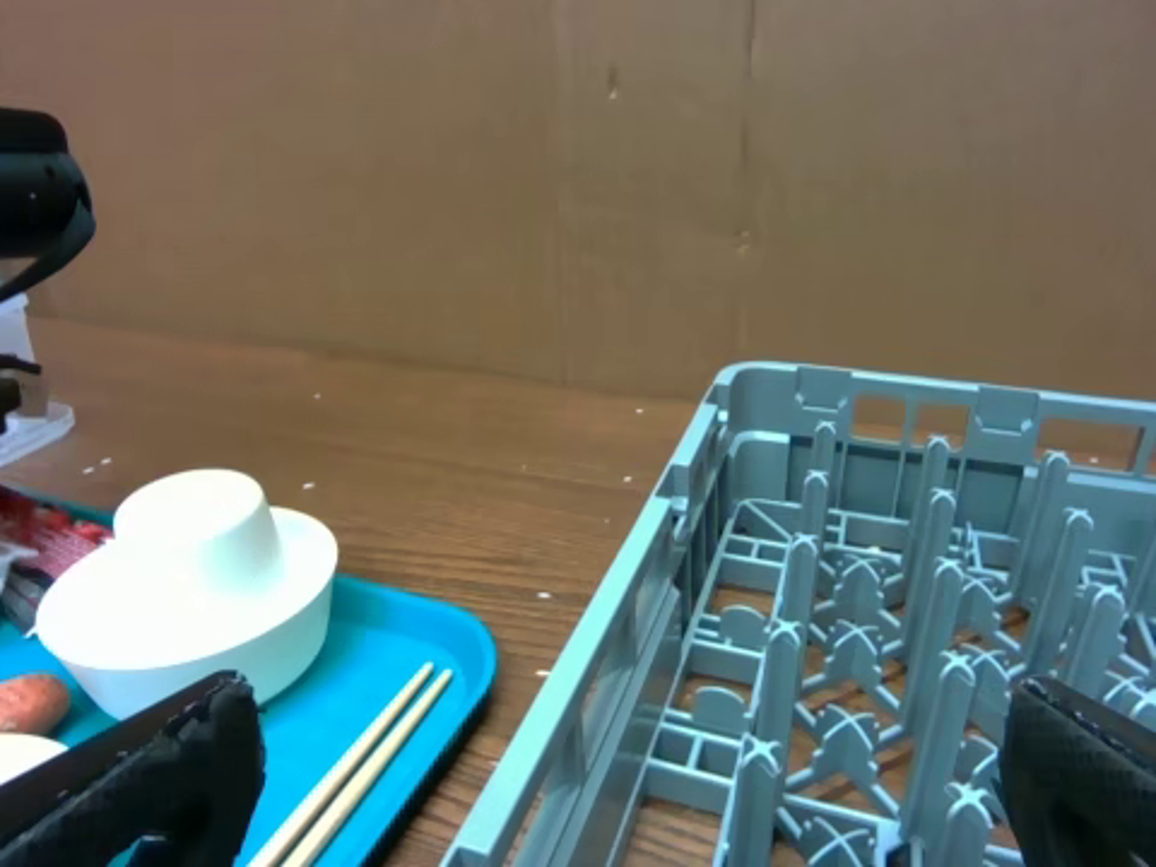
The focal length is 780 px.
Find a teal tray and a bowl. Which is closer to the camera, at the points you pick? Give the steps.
Teal tray: pixel (398, 629), depth ~ 38.7 cm
Bowl: pixel (193, 600), depth ~ 31.9 cm
Compare the depths: 31.9 < 38.7
Closer: bowl
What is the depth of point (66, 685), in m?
0.328
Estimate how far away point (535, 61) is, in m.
0.574
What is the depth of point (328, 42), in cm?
62.0
